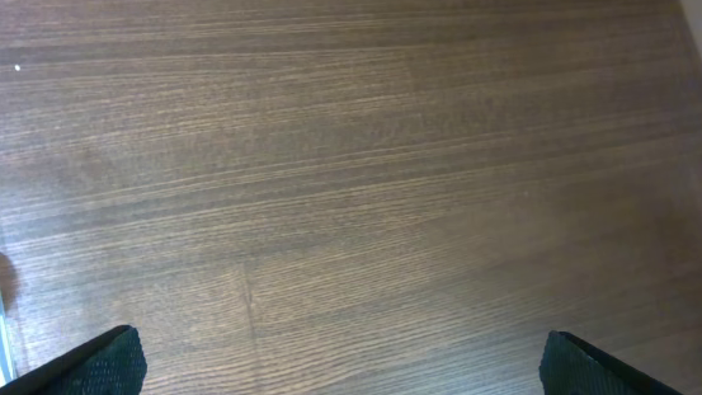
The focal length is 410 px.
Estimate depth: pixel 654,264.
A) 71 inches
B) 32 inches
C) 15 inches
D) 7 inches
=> C
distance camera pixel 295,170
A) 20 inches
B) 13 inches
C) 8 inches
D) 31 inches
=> B
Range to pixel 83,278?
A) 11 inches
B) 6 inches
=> A
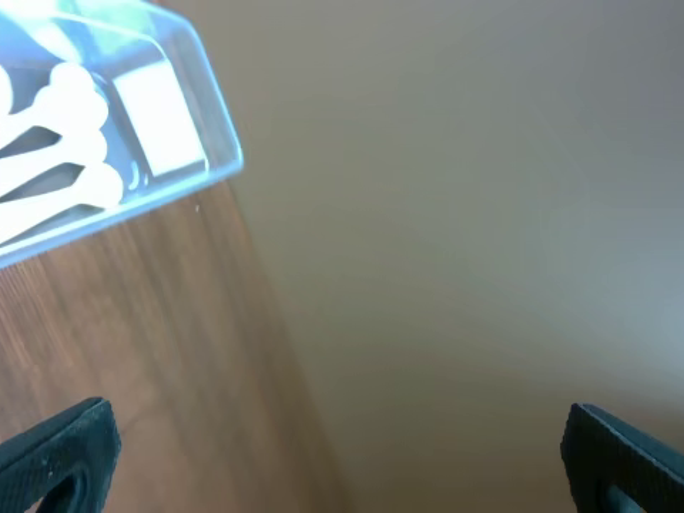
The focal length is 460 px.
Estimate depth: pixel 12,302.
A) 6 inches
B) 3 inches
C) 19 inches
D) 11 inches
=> D
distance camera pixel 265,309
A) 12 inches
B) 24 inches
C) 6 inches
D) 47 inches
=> B
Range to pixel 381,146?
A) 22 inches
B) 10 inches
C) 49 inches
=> A
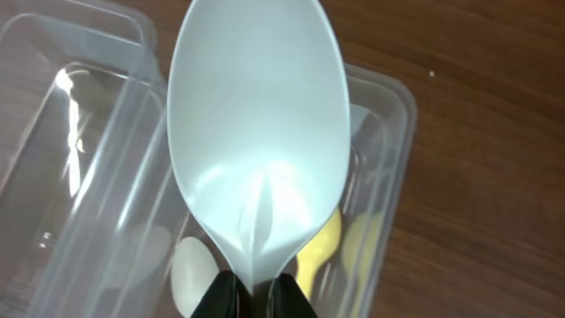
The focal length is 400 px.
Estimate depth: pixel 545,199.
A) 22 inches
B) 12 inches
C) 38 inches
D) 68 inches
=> B
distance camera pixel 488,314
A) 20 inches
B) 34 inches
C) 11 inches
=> C
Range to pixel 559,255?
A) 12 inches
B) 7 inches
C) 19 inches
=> A
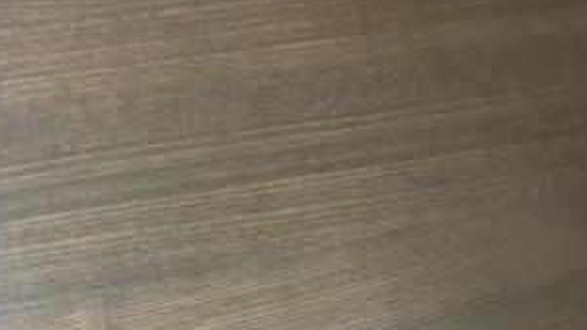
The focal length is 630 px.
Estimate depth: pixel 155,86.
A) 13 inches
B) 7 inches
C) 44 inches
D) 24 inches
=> A
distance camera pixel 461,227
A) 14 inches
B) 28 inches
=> A
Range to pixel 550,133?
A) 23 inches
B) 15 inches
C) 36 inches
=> B
